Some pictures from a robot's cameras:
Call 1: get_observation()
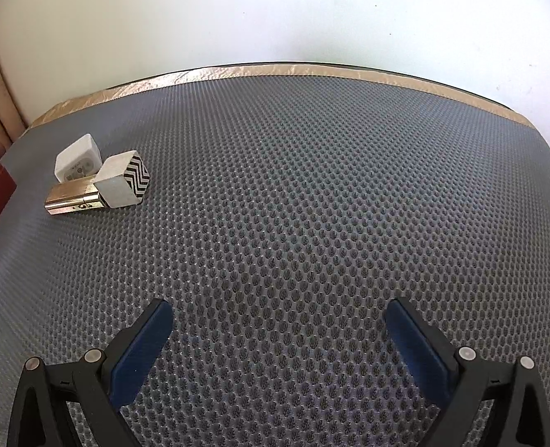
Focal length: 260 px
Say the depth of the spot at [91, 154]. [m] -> 0.187 metres
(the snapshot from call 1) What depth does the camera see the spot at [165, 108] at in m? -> 0.271 metres
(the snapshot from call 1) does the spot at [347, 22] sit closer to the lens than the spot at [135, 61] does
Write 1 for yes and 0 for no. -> 1
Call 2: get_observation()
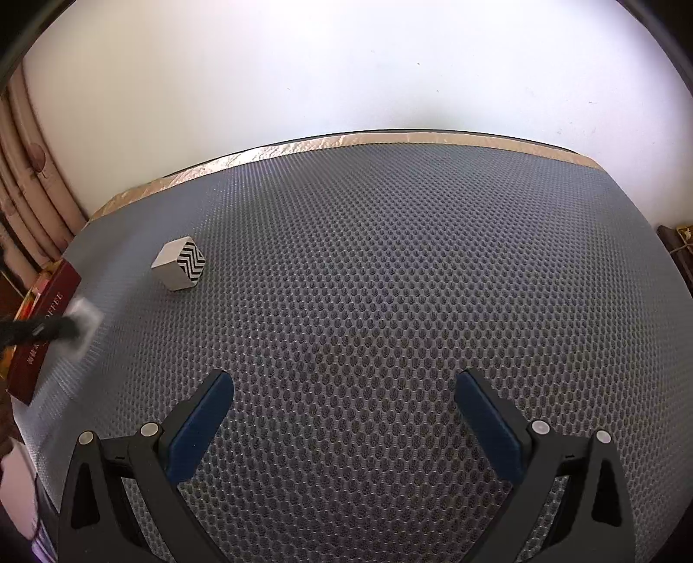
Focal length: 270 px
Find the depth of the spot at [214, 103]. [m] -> 0.353 metres
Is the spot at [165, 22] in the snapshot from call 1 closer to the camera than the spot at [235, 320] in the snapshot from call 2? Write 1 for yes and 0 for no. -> 0
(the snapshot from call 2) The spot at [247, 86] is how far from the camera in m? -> 0.333 metres
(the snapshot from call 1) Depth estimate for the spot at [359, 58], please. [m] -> 0.349 metres
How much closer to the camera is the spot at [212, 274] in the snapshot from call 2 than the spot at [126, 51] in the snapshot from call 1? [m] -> 0.171 metres
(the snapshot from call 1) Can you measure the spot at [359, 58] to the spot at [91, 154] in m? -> 0.413 metres
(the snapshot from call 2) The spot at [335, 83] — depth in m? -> 0.339 metres
